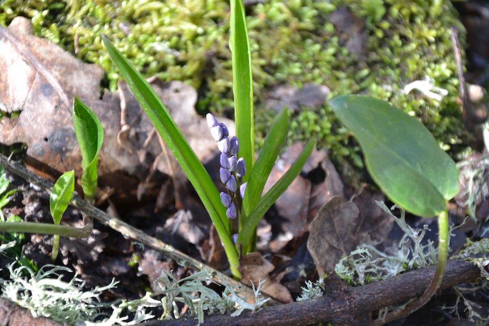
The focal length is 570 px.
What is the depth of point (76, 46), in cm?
26.0
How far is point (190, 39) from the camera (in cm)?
27.3
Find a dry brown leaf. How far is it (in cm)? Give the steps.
Pixel: (346, 228)
Opposite edges: (311, 254), (383, 198)
Apparent span = sqrt((383 - 311)^2 + (254 - 198)^2) = 91 px
Physical span ≈ 3.6 cm
Distance from the camera = focal length * physical span / apparent span = 570 * 3.6 / 91 = 22.5 cm
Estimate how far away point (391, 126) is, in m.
0.176
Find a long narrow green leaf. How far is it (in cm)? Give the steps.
Pixel: (178, 149)
Opposite edges: (104, 35), (238, 276)
Apparent span = sqrt((238 - 104)^2 + (276 - 35)^2) = 276 px
Physical span ≈ 8.8 cm
Distance from the camera = focal length * physical span / apparent span = 570 * 8.8 / 276 = 18.2 cm
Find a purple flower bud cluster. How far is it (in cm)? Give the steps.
Pixel: (228, 165)
Opposite edges: (213, 115), (235, 218)
Apparent span = sqrt((235 - 213)^2 + (218 - 115)^2) = 105 px
Physical span ≈ 3.6 cm
Distance from the camera = focal length * physical span / apparent span = 570 * 3.6 / 105 = 19.5 cm
